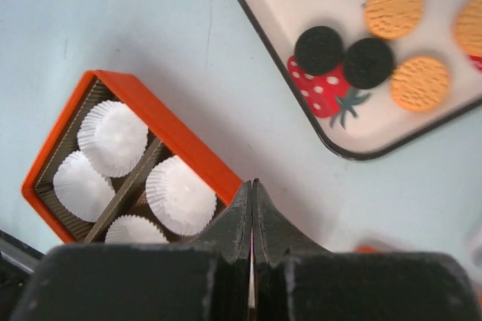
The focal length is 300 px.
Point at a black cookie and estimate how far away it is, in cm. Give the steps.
Location: (318, 44)
Opposite edges: (301, 67), (336, 32)
Size in pixels = √((336 − 301)² + (67 − 32)²) = 49 px
True size ≈ 4.4 cm
Depth = focal length × true size ÷ size in pixels = 300 × 4.4 ÷ 49 = 26.9 cm
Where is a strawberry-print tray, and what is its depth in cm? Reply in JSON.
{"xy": [363, 126], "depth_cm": 29.1}
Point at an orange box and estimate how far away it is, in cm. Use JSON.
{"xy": [186, 146], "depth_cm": 30.9}
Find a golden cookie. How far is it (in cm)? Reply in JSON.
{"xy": [394, 6], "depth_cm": 25.7}
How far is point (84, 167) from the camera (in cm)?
38.4
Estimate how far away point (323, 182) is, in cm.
31.2
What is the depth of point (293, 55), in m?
0.30
